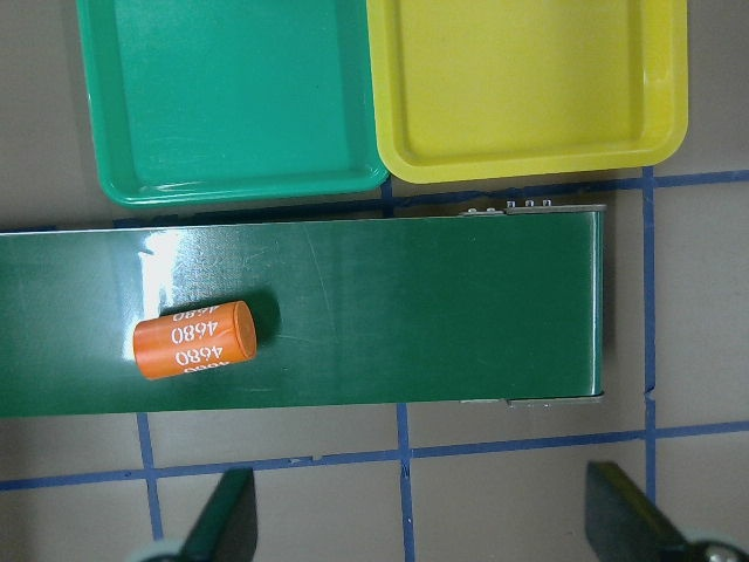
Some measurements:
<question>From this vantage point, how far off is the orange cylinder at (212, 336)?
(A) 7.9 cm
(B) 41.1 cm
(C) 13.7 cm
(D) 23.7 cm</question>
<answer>(B)</answer>
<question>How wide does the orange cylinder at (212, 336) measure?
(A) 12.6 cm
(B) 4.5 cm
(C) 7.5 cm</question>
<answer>(B)</answer>
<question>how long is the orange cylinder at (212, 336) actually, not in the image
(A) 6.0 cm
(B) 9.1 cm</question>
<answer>(B)</answer>
